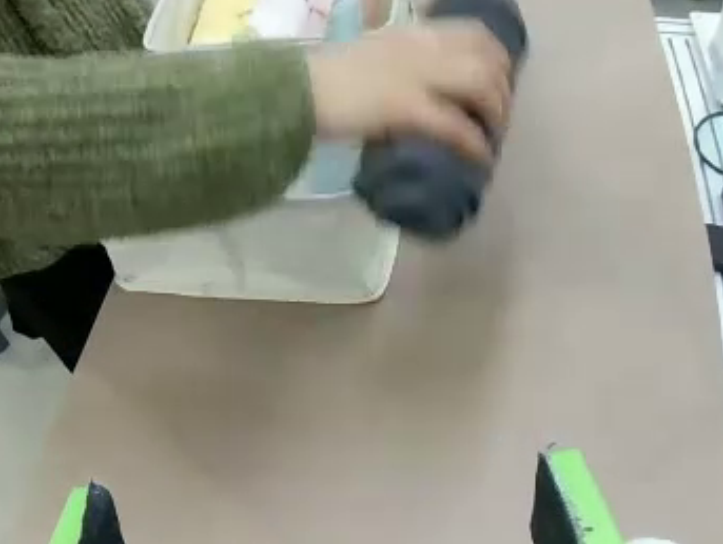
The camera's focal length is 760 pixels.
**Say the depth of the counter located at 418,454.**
60.7 centimeters

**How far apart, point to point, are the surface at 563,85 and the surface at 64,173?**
64.8 centimeters

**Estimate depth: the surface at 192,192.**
39.9 centimeters

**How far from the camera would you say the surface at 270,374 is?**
67.0 centimeters

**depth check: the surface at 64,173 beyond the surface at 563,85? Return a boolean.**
false

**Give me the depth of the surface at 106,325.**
72.2 centimeters

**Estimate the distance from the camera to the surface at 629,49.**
89.5 centimeters

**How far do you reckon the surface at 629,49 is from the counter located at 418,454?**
58.7 centimeters

